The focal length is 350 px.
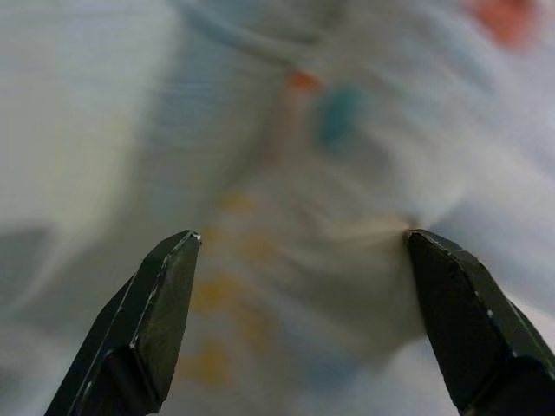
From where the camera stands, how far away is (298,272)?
0.108m

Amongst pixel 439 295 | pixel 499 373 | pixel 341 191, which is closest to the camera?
pixel 499 373

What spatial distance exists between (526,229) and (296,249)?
68 millimetres

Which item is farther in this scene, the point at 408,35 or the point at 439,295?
the point at 408,35

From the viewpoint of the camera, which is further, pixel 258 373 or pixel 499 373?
pixel 258 373

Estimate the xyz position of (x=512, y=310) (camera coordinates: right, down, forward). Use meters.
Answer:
(0.048, 0.021, 0.074)

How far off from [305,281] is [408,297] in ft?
0.098

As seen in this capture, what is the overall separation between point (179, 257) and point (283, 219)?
35mm

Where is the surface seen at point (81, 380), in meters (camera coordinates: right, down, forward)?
(-0.035, 0.030, 0.063)

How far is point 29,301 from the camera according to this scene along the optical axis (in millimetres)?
148

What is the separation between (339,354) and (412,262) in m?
0.034

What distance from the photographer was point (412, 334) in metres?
0.099

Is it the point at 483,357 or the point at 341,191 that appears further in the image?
the point at 341,191

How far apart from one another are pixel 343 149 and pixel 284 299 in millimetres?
51

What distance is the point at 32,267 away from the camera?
0.152 m

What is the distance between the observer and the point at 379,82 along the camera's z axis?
0.111m

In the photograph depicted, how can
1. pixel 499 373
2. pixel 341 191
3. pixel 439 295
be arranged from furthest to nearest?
1. pixel 341 191
2. pixel 439 295
3. pixel 499 373

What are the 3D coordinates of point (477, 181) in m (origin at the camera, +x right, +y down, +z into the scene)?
(0.059, -0.008, 0.105)

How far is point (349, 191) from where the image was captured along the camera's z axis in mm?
110

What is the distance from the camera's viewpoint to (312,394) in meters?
0.099

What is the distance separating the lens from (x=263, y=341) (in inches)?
4.18

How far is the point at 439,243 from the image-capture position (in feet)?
0.307

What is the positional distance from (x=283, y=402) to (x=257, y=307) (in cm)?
2.7
